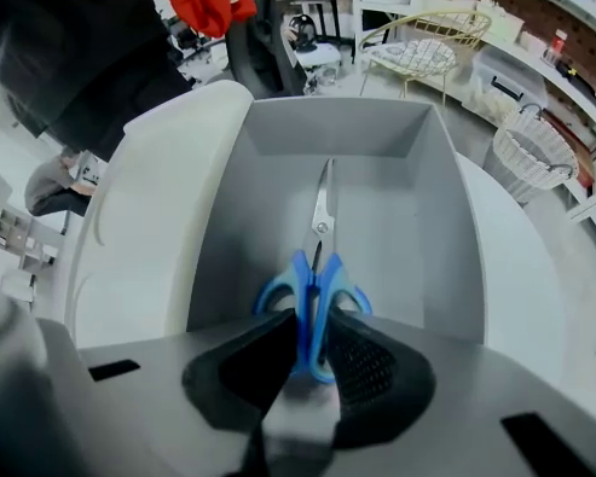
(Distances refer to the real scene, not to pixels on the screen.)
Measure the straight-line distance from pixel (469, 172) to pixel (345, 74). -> roughly 168.9 cm
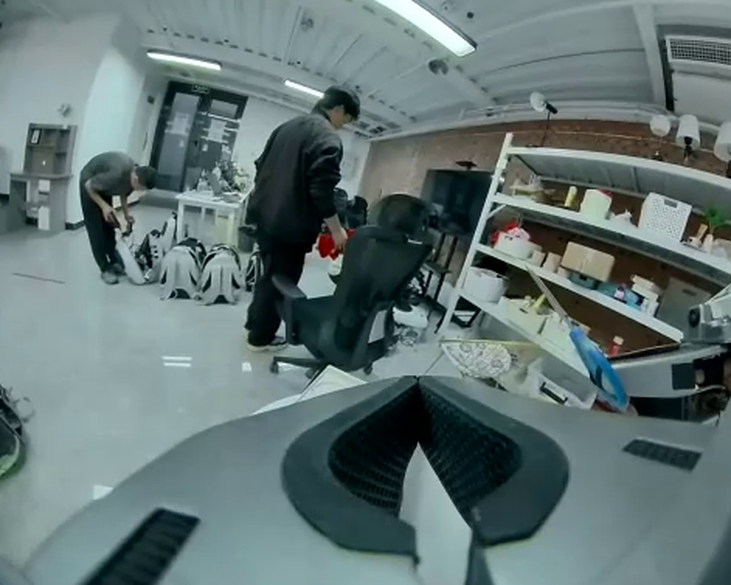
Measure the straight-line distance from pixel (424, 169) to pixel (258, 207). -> roughly 297.8 cm
